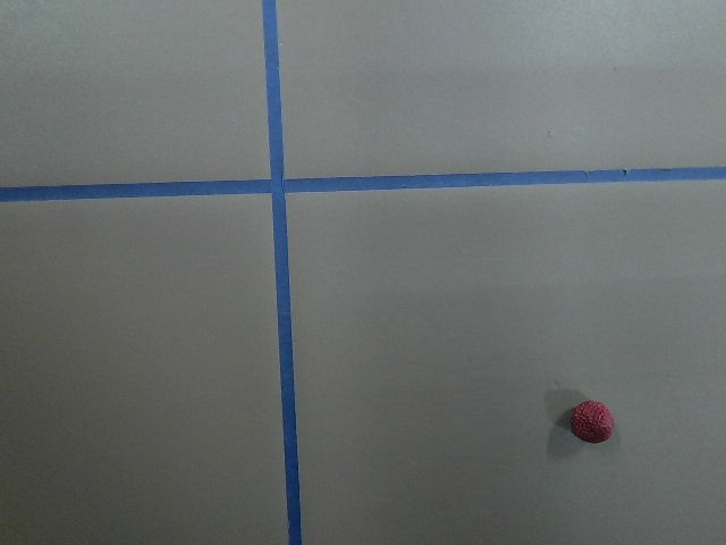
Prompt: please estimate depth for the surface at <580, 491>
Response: ~41.1 cm

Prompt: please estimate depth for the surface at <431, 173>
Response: ~38.9 cm

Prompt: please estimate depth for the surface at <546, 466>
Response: ~40.8 cm

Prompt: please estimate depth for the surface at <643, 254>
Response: ~40.7 cm

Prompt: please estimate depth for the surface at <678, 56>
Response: ~40.2 cm

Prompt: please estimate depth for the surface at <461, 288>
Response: ~39.5 cm

